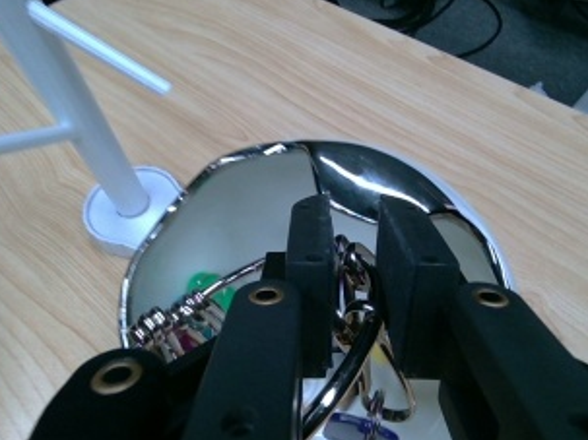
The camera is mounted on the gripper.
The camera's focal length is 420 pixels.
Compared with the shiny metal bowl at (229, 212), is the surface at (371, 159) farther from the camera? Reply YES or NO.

NO

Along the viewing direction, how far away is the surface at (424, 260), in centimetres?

7.6 centimetres

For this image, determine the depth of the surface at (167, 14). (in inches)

15.4 inches

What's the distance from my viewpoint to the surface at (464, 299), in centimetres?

7.0 centimetres

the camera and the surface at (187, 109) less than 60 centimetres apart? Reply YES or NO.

YES

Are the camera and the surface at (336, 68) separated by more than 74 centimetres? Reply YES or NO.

NO

